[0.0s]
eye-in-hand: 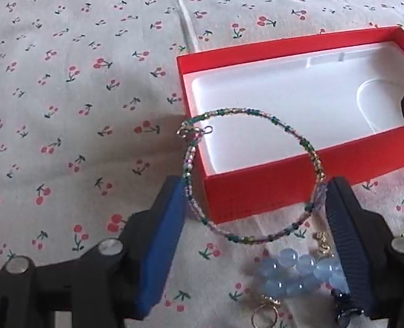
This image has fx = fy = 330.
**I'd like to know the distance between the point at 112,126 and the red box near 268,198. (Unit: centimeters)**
approximately 12.6 cm

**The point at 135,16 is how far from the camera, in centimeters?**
approximately 31.1 cm

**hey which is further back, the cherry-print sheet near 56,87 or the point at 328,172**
the cherry-print sheet near 56,87

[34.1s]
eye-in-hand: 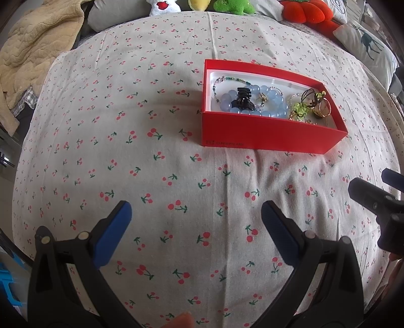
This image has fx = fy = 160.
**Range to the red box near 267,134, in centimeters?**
approximately 14.2 cm

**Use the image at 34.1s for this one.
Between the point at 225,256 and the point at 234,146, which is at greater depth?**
the point at 234,146

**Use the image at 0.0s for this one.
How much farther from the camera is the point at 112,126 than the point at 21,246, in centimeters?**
approximately 4.5 cm

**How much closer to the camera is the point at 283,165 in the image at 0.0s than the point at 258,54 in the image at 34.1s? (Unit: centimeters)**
8.9 cm

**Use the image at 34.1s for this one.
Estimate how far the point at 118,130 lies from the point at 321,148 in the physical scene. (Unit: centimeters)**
approximately 26.2 cm

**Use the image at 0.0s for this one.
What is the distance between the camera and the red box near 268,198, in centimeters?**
approximately 18.3 cm

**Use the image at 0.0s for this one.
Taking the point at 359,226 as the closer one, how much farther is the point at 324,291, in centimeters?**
approximately 8.3 cm

